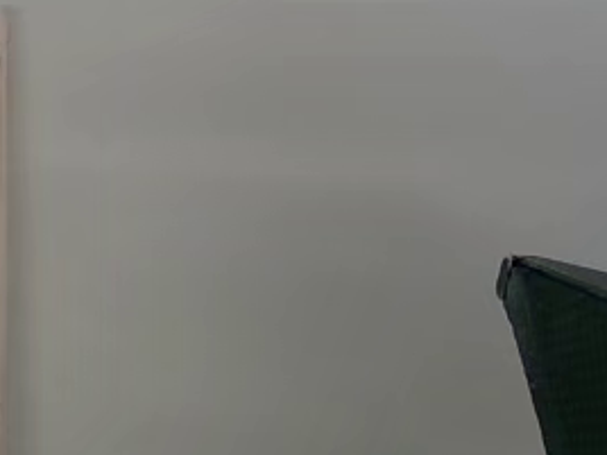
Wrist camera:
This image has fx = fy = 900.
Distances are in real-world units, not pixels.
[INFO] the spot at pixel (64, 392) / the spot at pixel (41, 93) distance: 8.9 cm
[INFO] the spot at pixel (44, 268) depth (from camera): 18.3 cm
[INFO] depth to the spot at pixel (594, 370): 8.9 cm
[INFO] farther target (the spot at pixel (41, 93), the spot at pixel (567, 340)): The spot at pixel (41, 93)
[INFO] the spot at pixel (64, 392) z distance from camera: 16.2 cm
